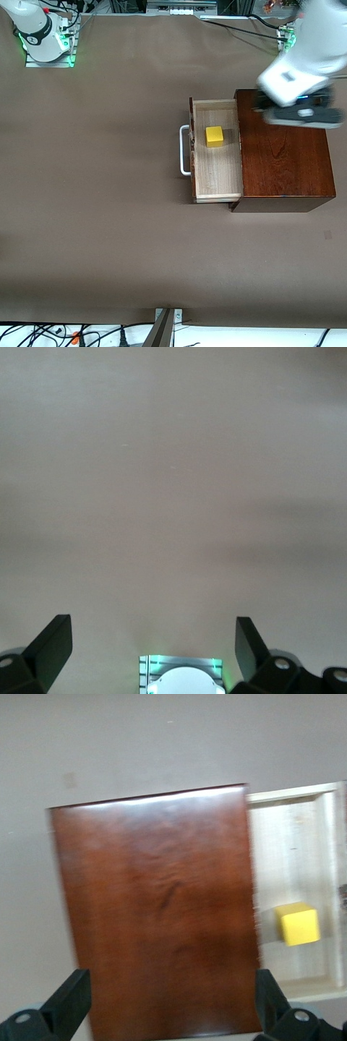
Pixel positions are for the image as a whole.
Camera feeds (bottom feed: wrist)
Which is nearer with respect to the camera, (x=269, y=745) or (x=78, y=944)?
(x=78, y=944)

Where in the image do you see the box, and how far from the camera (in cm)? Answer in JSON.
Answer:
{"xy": [161, 911], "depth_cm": 37.4}

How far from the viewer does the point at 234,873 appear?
1.173ft

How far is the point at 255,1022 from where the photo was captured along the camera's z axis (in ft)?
1.260

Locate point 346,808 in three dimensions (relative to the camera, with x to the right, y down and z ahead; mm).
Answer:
(225, -77, 351)

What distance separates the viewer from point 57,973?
2.086 ft

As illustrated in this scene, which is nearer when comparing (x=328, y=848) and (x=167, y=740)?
(x=328, y=848)

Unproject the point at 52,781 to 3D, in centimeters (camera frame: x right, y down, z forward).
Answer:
(-24.3, -17.3, 57.9)

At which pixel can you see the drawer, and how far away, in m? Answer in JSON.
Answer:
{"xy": [297, 838], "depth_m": 0.436}

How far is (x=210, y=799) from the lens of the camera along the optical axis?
1.143 ft

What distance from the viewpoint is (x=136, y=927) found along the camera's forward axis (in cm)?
38.0

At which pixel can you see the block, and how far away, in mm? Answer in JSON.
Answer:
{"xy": [297, 922], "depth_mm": 405}

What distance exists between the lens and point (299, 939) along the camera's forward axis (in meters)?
0.408

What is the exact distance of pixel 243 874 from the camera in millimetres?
356

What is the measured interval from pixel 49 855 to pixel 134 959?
1.096 feet

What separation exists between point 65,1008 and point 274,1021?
0.090m

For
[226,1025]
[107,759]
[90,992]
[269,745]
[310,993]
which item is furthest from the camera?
[107,759]

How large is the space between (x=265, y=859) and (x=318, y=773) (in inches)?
8.91

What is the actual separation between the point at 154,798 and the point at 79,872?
0.139m

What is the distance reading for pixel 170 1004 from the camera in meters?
0.392
